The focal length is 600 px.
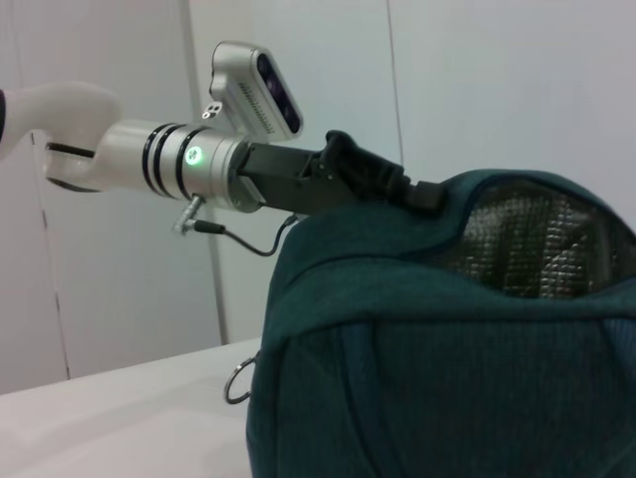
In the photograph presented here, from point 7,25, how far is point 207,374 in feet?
3.179

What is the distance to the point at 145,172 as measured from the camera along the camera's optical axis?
0.458 m

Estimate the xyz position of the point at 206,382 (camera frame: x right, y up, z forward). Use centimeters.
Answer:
(-12.8, -16.5, 69.7)

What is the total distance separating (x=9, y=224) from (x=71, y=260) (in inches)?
5.68

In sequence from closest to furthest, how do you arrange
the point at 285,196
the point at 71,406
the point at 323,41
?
the point at 285,196 → the point at 71,406 → the point at 323,41

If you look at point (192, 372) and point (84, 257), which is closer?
point (192, 372)

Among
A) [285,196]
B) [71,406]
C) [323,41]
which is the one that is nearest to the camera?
[285,196]

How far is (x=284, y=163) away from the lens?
40.4 centimetres

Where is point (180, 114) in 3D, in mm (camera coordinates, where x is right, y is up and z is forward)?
(-322, 294, 1430)

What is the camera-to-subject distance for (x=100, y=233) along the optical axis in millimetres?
1373

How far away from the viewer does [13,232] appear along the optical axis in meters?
1.297

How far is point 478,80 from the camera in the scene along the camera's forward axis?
0.622m

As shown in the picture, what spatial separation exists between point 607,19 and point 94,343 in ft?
4.034

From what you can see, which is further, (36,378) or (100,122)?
(36,378)

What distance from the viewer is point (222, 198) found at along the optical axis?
17.10 inches

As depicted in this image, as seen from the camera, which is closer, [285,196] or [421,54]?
[285,196]

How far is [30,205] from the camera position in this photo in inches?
51.59

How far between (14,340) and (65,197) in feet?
1.065

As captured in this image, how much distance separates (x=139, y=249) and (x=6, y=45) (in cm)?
50.7

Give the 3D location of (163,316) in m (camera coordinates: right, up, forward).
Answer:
(-0.367, -0.186, 1.446)

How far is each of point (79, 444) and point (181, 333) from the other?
3.028 feet

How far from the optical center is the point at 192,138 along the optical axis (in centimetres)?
44.5

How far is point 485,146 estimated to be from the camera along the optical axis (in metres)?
0.628
